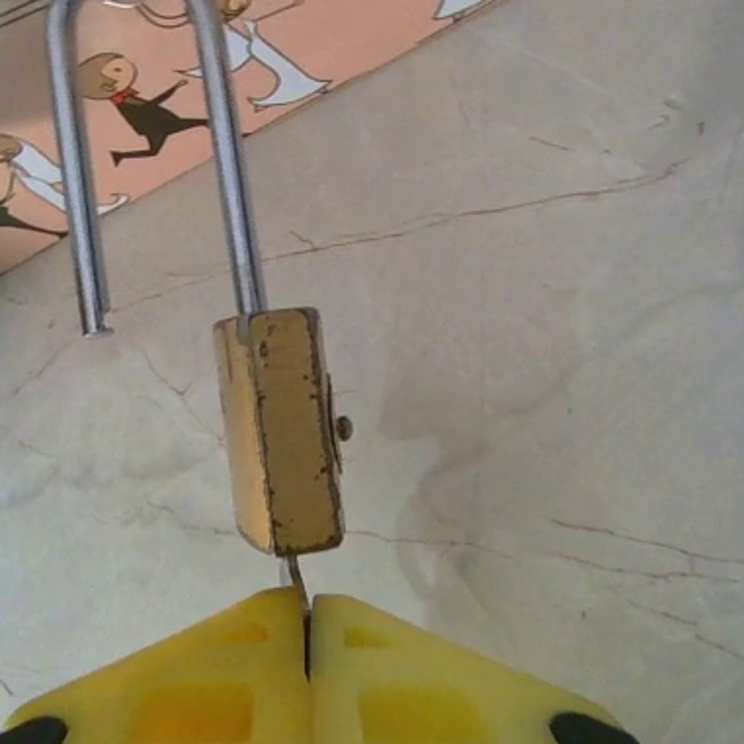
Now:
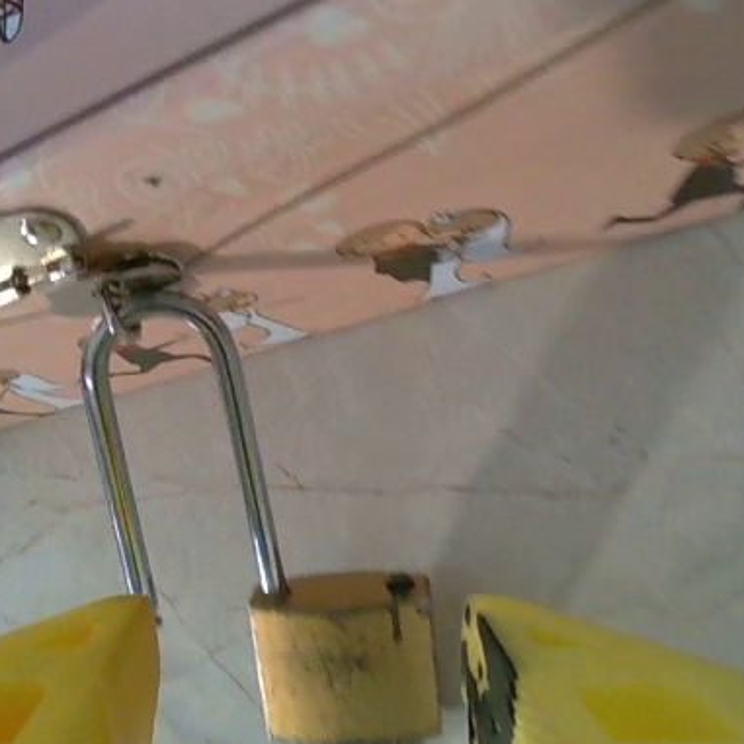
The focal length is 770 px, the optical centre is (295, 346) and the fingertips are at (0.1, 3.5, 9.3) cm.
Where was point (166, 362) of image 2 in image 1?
[174, 133]
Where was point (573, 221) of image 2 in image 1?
out of view
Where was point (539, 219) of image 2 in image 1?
out of view
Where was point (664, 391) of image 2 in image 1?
[724, 52]
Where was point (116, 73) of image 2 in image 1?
out of view
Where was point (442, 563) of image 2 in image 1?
[468, 295]
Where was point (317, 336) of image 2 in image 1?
[332, 90]
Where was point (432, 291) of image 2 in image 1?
out of view
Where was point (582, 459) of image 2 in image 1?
[627, 149]
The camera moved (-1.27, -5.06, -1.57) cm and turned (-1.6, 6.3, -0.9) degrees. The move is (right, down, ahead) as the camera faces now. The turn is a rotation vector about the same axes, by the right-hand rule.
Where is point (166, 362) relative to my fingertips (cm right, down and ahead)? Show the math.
Match in image 1: (174, 133)
Lens distortion: small
Without the rotation = (174, 133) rotated by (1.6, -6.3, 0.9) degrees = (88, 102)
Parallax in y = 102 - 362 = -260 px
Pixels from centre = 102 - 346 = -244 px
Depth = (focal length * move down - pixels from centre * move ahead) / parallax = (770 * (-5.06) - (-244) * (-1.57)) / (-260) = (-3896.2 - 383.08) / (-260) = -4279.28 / (-260) = 16.5 cm
Right of the camera = (x - centre x) * depth / focal length = (166 - 295) * 16.5 / 770 = -2.8 cm
Down from the camera = (y - centre y) * depth / focal length = (362 - 346) * 16.5 / 770 = 0.3 cm
From the fingertips = (right, down, depth) - fingertips = (-2.8, 0.3, 16.5) - (0.1, 3.5, 9.3) = (-2.9, -3.2, 7.2) cm
Is that point where the fingertips would close? no
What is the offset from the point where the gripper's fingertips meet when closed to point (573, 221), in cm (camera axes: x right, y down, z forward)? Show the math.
Match in image 1: out of view, so can't triangulate
Estimated depth ≈ 12.1 cm
Right of the camera = (x - centre x) * depth / focal length = (573 - 295) * 12.1 / 770 = 4.4 cm
Down from the camera = (y - centre y) * depth / focal length = (221 - 346) * 12.1 / 770 = -2.0 cm
From the fingertips = (right, down, depth) - fingertips = (4.4, -2.0, 12.1) - (0.1, 3.5, 9.3) = (4.3, -5.5, 2.8) cm
Is that point where the fingertips would close? no
